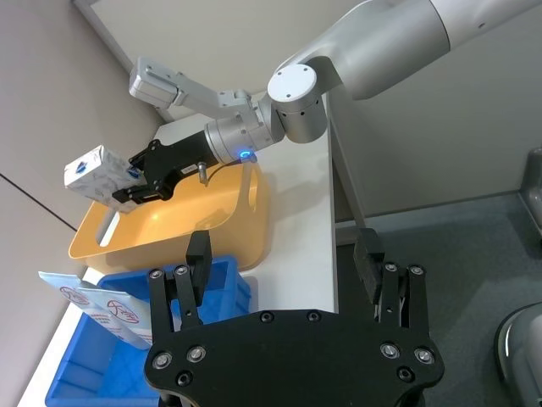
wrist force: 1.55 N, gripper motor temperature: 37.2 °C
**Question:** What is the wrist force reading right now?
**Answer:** 1.55 N

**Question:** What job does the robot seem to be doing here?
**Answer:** Sorting packaged items into bins

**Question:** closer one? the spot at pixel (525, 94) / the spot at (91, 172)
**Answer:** spot at (91, 172)

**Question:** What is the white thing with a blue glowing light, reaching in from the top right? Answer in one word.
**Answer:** Robot

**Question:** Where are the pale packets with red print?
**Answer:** They are in the blue bin.

